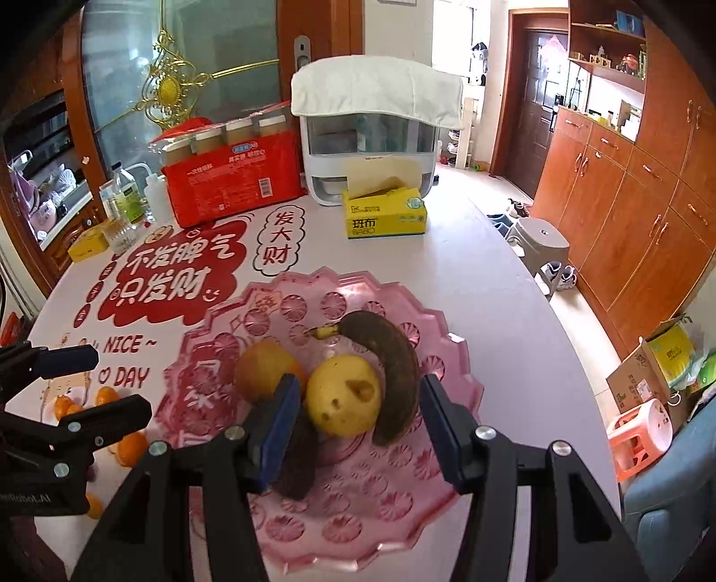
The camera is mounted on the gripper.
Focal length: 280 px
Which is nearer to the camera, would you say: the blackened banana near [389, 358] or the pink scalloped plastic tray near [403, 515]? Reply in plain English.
Comparing the blackened banana near [389, 358] and the pink scalloped plastic tray near [403, 515], the smaller distance from the camera belongs to the pink scalloped plastic tray.
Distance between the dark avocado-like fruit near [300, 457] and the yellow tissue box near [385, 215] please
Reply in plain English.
The direct distance between the dark avocado-like fruit near [300, 457] and the yellow tissue box near [385, 215] works out to 35.7 cm.
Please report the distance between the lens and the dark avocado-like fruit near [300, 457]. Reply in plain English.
Judging by eye, the dark avocado-like fruit near [300, 457] is 18.1 cm from the camera.
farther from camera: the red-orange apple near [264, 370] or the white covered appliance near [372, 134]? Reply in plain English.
Of the red-orange apple near [264, 370] and the white covered appliance near [372, 134], the one with the larger depth is the white covered appliance.
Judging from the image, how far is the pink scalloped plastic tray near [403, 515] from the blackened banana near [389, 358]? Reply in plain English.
The real-world distance between the pink scalloped plastic tray near [403, 515] and the blackened banana near [389, 358] is approximately 13.1 cm.
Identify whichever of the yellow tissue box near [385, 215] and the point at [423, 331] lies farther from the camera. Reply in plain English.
Of the yellow tissue box near [385, 215] and the point at [423, 331], the one farther from the camera is the yellow tissue box near [385, 215].
